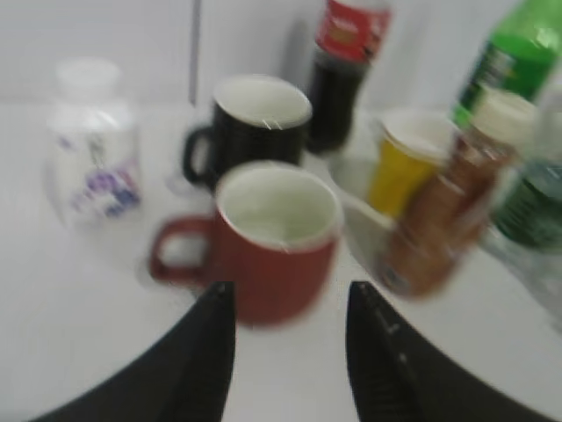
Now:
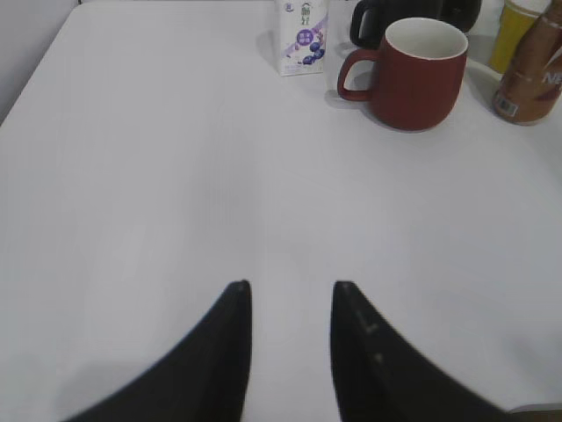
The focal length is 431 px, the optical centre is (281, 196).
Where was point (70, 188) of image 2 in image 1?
out of view
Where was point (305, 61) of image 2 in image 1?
[107, 212]
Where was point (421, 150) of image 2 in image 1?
[286, 371]
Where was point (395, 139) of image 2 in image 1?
[245, 350]
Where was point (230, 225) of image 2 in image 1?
out of view
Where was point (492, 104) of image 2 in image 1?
[375, 265]
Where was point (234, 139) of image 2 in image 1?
out of view
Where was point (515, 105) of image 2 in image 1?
[404, 280]
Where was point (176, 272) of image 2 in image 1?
out of view
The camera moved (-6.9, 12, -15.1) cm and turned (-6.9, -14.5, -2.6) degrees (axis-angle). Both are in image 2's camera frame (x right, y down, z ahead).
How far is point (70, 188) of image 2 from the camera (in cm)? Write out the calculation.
Same point in image 1: out of view, so can't triangulate
Depth by eye: about 38.1 cm
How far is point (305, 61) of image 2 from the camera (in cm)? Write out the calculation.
Same point in image 1: (107, 212)
Lens distortion: small
With the camera's turn undone = (107, 212) rotated by (6.9, 14.5, 2.6) degrees = (225, 155)
Shift in y = 155 - 61 = 94 px
Pixels from centre = 155 - 196 = -41 px
Depth = (focal length * move down - pixels from centre * move ahead) / shift = (431 * 12 - (-41) * (-15.1)) / 94 = (5172 - 619.1) / 94 = 4552.9 / 94 = 48.4 cm
